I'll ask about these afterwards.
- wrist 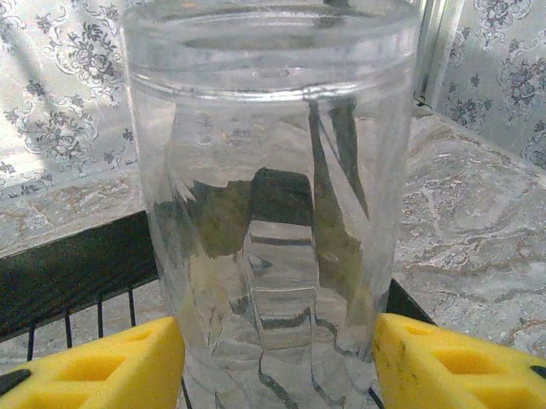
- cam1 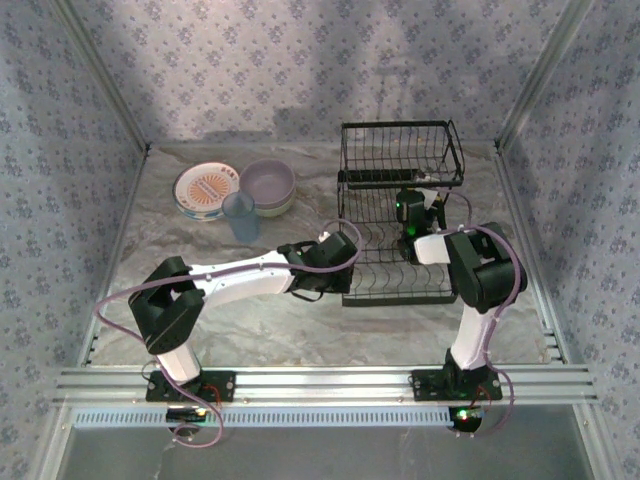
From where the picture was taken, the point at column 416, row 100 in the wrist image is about 42.5 centimeters away.
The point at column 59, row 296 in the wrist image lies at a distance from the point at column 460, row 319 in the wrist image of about 22.4 centimeters.
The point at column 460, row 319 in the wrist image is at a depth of 19.1 centimeters.
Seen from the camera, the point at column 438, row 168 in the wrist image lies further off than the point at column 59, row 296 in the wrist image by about 11.7 centimeters.
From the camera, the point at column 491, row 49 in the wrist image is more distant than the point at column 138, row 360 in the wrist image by 29.5 centimeters.
